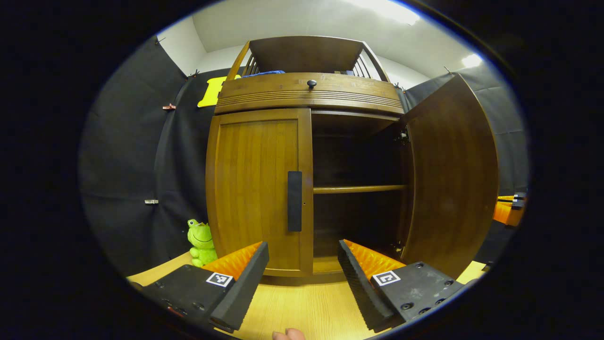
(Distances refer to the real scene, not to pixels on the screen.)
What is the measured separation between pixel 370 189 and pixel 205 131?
972mm

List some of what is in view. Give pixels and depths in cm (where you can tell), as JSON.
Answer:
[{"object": "black vertical handle", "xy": [294, 200], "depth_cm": 32.4}, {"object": "green frog plush", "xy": [202, 243], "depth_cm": 41.9}, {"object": "light wooden table", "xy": [302, 307]}, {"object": "brown wooden shoe cabinet", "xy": [306, 94], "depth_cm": 37.8}]

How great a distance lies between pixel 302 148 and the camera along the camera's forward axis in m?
0.368

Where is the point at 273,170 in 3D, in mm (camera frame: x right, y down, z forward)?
(-69, -6, 366)

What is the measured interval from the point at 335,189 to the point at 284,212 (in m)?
0.142

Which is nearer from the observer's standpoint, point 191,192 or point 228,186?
point 228,186

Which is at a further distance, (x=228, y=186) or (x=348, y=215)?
(x=348, y=215)

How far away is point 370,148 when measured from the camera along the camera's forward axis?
2.100 feet

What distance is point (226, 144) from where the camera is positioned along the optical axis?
364mm

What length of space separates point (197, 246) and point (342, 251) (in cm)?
58.3

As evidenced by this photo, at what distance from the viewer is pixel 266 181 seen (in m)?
0.364

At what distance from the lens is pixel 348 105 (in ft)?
1.231

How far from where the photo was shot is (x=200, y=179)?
78.7cm

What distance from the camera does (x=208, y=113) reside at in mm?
801

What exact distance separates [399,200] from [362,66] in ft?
2.661

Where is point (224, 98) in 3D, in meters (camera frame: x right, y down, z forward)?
(-0.240, -0.261, 0.374)

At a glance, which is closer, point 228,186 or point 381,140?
point 228,186

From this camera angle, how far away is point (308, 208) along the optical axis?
35.8 cm
